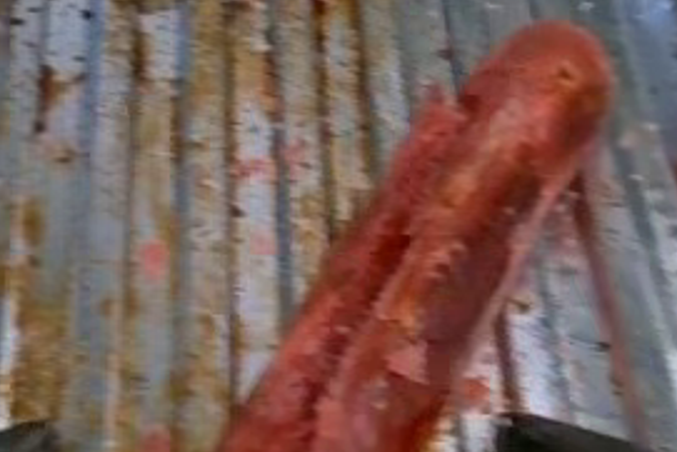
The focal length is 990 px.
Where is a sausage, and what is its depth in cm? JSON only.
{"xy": [375, 353], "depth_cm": 9.6}
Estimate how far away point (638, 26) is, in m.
0.133
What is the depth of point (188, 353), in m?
0.109
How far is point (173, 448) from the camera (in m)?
0.103
